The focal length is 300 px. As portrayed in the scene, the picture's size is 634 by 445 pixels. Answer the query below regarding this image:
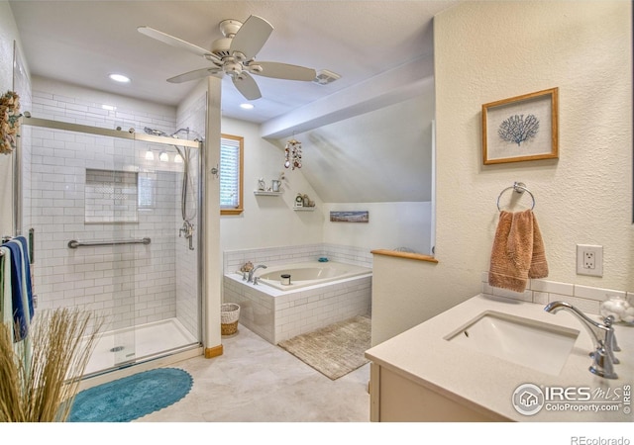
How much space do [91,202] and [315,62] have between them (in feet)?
8.06

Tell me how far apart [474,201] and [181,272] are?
280 centimetres

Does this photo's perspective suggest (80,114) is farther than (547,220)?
Yes

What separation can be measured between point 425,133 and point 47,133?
349 cm

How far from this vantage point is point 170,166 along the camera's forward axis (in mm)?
2994

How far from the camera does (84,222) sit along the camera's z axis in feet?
9.35

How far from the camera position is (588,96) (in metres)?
1.30

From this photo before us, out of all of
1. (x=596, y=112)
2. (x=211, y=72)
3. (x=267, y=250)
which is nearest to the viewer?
(x=596, y=112)

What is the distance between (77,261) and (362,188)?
130 inches

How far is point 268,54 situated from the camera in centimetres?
229

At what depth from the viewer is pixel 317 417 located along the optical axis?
1896 mm

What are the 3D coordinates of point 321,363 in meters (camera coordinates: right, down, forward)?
(0.04, 1.20, 2.55)

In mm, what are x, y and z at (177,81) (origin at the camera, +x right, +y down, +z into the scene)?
(-938, -951, 2012)

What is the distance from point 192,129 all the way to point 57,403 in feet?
8.51

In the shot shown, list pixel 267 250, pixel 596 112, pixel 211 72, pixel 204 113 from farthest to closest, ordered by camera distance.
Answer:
pixel 267 250 → pixel 204 113 → pixel 211 72 → pixel 596 112

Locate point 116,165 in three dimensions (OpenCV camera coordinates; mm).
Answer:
(-1918, -545, 2855)

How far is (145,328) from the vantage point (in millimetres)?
3059

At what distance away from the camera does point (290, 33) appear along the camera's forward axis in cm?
201

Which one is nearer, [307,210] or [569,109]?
[569,109]

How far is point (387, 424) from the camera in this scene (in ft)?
2.68

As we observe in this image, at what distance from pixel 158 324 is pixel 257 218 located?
1.73m

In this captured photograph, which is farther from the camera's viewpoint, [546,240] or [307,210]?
[307,210]

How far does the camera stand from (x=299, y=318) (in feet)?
10.2
